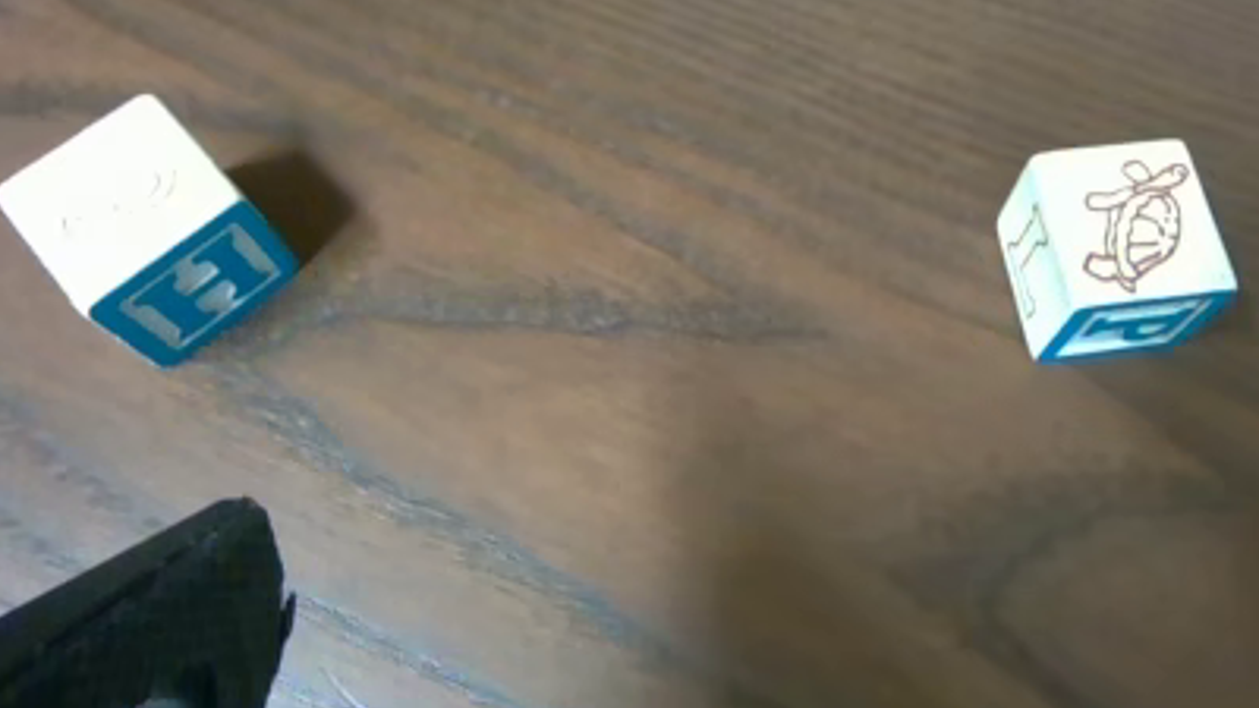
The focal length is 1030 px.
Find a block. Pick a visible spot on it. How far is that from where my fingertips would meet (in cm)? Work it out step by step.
Where the fingertips would meet: at (759, 578), depth ≈ 9.5 cm
Block: at (152, 240), depth ≈ 16.7 cm
Ahead = object depth − fingertip depth = 16.7 − 9.5 = 7.2 cm
Right of the fingertips ≈ -10.0 cm
Down from the fingertips ≈ -2.9 cm
Straight-line distance = √(ahead² + right² + down²) = √(7.2² + (-10.0)² + (-2.9)²) = 12.7 cm
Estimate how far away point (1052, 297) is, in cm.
18.1
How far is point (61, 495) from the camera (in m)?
0.177
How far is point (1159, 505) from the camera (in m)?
0.183
